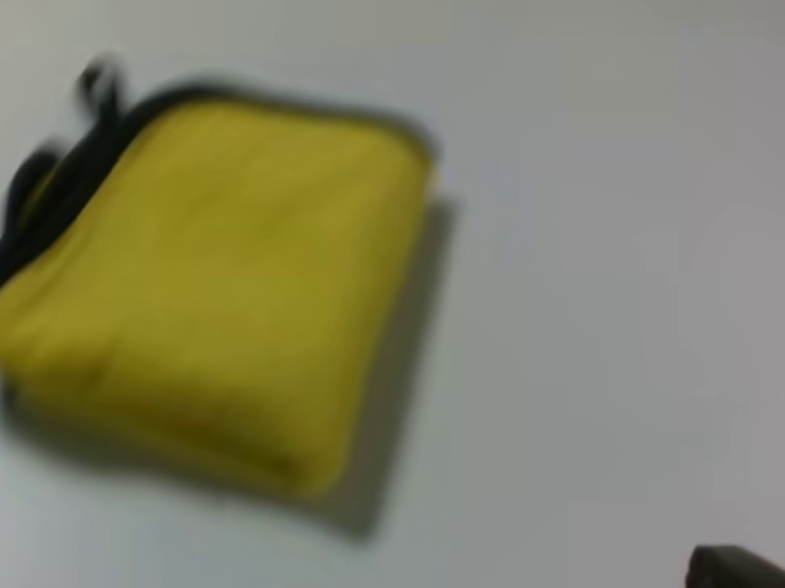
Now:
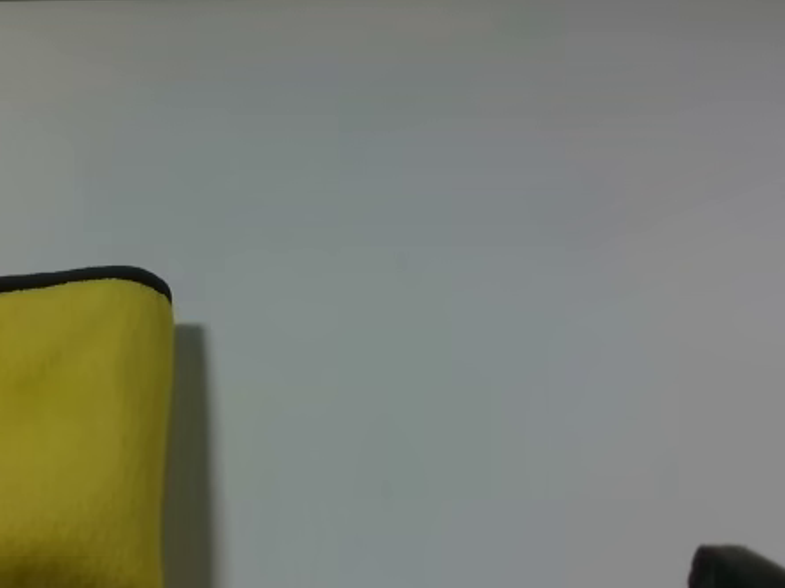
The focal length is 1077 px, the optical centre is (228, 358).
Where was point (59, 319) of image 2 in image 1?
[317, 162]
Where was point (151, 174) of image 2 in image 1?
[447, 26]
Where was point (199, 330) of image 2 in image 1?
[452, 210]
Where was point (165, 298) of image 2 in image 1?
[425, 170]
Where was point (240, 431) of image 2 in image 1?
[463, 327]
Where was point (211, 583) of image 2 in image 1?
[391, 470]
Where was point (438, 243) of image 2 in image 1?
[739, 187]
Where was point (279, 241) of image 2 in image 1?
[563, 137]
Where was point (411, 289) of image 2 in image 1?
[693, 229]
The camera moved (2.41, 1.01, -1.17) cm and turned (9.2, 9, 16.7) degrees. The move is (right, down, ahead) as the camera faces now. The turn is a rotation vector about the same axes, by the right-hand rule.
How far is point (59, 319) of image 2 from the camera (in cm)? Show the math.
Same point in image 1: (317, 162)
Lens distortion: small
Without the rotation = (317, 162) rotated by (-9.2, -9, -16.7) degrees = (115, 342)
Shift in x = 115 − 59 = 56 px
Pixels from centre = 115 − 228 = -113 px
Depth = (focal length × move right − pixels from centre × move ahead) / shift = (1077 × 2.41 − (-113) × (-1.17)) / 56 = (2595.57 − 132.21) / 56 = 2463.36 / 56 = 44.0 cm
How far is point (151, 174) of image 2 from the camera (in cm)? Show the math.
Same point in image 1: (447, 26)
Lens distortion: small
Without the rotation = (447, 26) rotated by (-9.2, -9, -16.7) degrees = (198, 187)
Shift in x = 198 − 151 = 47 px
Pixels from centre = 198 − 228 = -30 px
Depth = (focal length × move right − pixels from centre × move ahead) / shift = (1077 × 2.41 − (-30) × (-1.17)) / 47 = (2595.57 − 35.1) / 47 = 2560.47 / 47 = 54.5 cm
